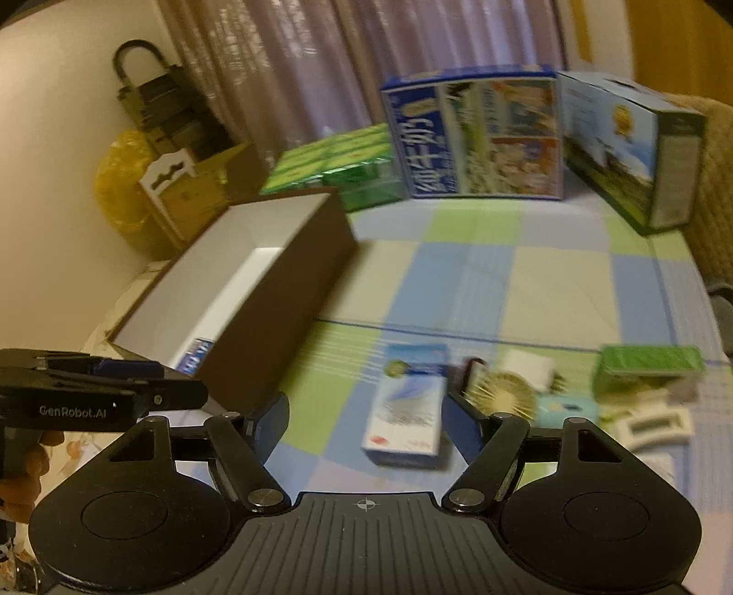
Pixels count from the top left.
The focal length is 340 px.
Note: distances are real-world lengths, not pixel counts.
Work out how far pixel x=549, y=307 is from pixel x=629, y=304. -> around 112 mm
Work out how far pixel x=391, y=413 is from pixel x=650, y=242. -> around 460 mm
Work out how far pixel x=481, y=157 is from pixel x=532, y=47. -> around 1036 mm
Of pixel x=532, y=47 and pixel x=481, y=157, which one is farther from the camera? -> pixel x=532, y=47
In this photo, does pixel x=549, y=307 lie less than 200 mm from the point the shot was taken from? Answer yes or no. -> no
